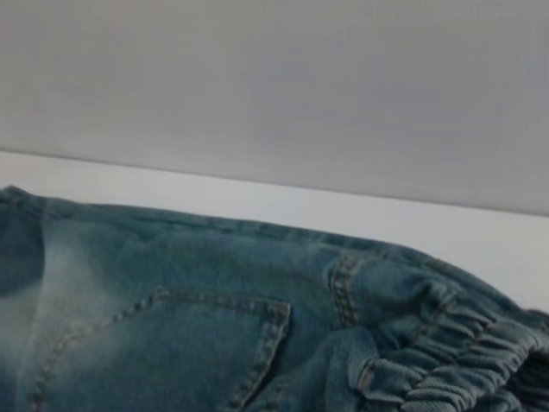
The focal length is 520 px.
From the camera's viewpoint, is the spot at pixel (191, 158) closer in than the spot at pixel (440, 286)? (Y/N)
Answer:
N
What margin of depth does the spot at pixel (119, 41) have over the spot at pixel (501, 42)?
Answer:
5.2 inches
How far is the spot at pixel (512, 123) from me, looking through this camera?
Answer:
12.8 inches
Camera-to-spot at pixel (338, 55) range?
Answer:
13.5 inches
If I'm looking through this camera, how far away is the spot at pixel (536, 248)?
Answer:
13.5 inches
